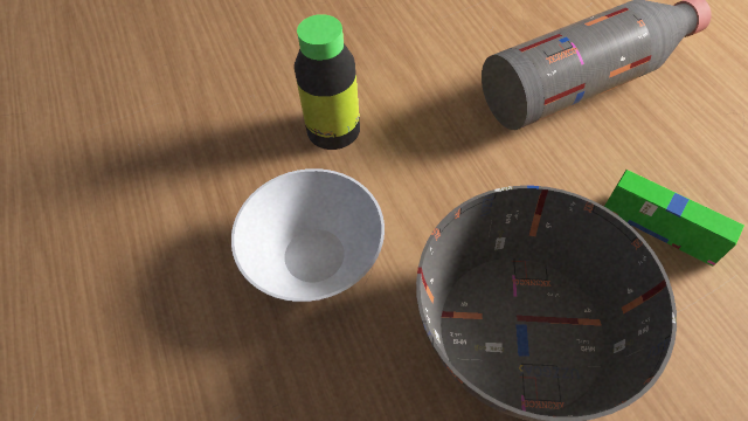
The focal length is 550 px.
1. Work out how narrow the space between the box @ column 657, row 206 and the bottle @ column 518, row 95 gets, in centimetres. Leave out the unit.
7.0
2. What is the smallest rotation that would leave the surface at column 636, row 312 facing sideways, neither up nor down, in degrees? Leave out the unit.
15
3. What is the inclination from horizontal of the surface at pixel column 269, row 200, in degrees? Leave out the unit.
53
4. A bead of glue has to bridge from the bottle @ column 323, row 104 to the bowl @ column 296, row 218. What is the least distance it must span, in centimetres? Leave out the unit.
4.6
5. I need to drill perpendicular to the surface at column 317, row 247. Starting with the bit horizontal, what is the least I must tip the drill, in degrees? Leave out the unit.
90
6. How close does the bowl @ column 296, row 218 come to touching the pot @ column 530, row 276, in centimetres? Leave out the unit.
3.3
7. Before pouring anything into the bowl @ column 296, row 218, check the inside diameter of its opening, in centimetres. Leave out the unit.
9.5
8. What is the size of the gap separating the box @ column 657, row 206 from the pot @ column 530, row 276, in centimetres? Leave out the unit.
5.2
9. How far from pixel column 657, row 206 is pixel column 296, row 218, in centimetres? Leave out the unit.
24.3
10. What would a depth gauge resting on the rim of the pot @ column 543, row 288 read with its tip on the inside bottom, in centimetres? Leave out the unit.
6.1
